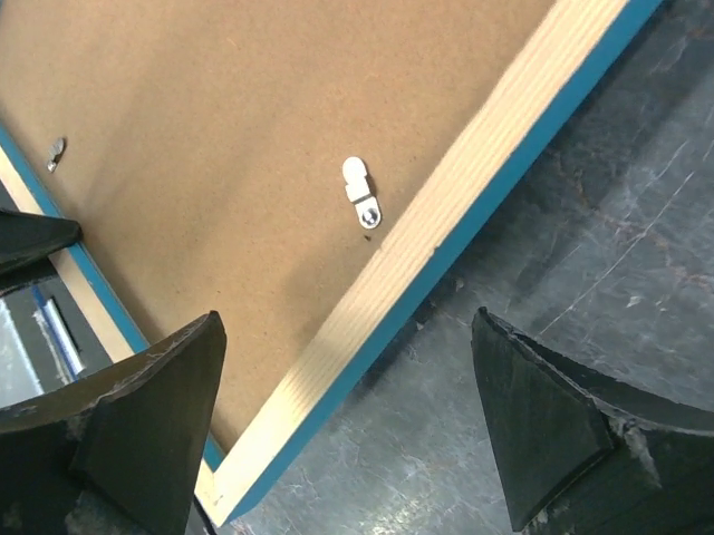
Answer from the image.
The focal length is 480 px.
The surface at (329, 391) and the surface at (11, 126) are 278 millimetres apart.
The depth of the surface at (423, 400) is 195 millimetres.
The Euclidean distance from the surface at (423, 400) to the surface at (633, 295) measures 87 millimetres.
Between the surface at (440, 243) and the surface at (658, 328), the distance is 75 millimetres.
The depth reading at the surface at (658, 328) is 146 millimetres.
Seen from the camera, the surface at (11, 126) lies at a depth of 292 millimetres.
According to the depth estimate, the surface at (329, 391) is 153 millimetres from the camera.
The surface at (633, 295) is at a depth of 149 millimetres.
